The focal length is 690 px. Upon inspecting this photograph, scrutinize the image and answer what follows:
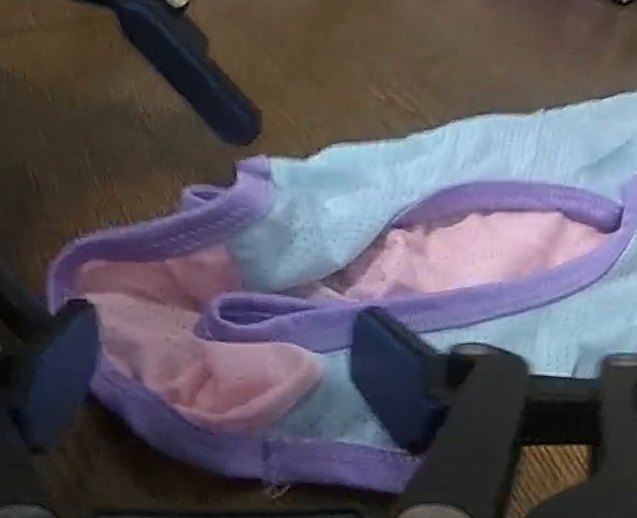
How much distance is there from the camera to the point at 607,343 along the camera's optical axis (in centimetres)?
22.5

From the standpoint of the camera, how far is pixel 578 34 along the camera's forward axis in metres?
0.473

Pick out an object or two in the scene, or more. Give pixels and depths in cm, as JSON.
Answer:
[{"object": "wooden table", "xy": [367, 10], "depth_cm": 41.6}]

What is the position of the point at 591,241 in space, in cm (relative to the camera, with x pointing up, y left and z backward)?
(0.4, -11.0, -27.0)

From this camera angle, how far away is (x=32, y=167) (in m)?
0.241

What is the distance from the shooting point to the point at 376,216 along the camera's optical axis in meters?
0.244

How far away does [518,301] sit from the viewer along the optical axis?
0.746 feet

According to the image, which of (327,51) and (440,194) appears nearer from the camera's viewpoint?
(440,194)

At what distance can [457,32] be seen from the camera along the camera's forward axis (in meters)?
0.422

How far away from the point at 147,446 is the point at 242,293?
50mm

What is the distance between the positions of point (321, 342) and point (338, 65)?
0.661 ft

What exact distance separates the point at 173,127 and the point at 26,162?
6.3 cm

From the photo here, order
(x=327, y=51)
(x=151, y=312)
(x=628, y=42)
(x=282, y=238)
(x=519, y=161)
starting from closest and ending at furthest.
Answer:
(x=151, y=312) < (x=282, y=238) < (x=519, y=161) < (x=327, y=51) < (x=628, y=42)

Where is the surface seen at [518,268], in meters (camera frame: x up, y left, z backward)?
(-0.005, -0.072, -0.248)

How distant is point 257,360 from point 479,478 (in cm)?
11.3

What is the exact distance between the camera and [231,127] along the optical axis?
0.703ft

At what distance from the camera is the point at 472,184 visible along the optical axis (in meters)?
0.267

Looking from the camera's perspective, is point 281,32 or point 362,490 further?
point 281,32
